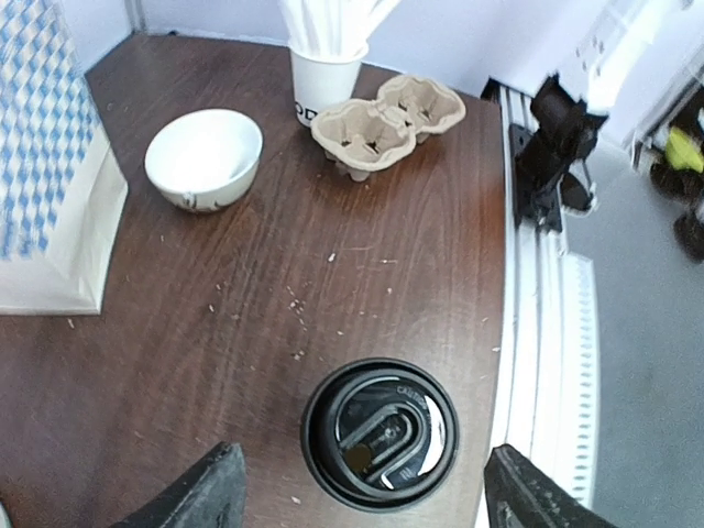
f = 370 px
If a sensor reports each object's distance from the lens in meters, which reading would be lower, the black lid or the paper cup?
the black lid

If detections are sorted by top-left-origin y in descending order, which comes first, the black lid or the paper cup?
the black lid

